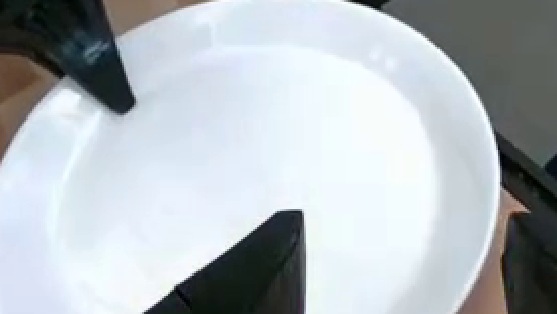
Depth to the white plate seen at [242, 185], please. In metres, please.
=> Approximately 0.326 m.
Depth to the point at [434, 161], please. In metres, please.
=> Approximately 0.295 m.
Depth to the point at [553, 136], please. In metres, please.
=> Approximately 1.001 m.
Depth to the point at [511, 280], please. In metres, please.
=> Approximately 0.096 m.
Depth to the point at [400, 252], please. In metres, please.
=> Approximately 0.281 m.
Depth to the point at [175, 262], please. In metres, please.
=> Approximately 0.310 m.
